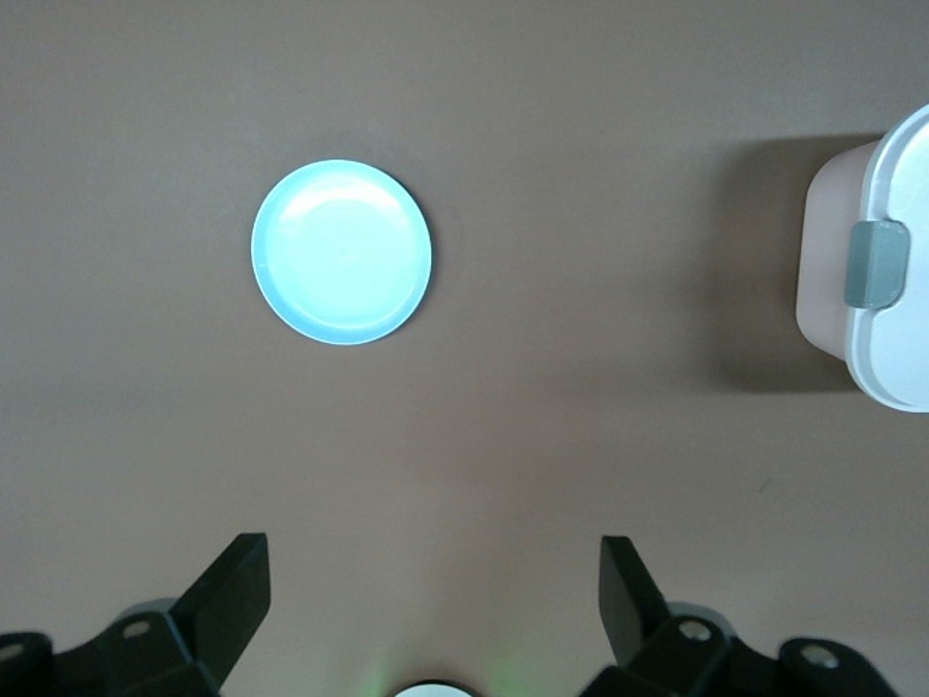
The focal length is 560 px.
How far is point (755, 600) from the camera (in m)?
0.659
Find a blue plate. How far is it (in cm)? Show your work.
Location: (340, 235)
Endpoints: (341, 160), (341, 344)
Apparent size = 344 - 160 = 184 px
Actual size ~ 18.5 cm
Distance from the camera = focal length * actual size / apparent size = 560 * 18.5 / 184 = 56.3 cm
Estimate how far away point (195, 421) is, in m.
0.637
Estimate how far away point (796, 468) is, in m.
0.619
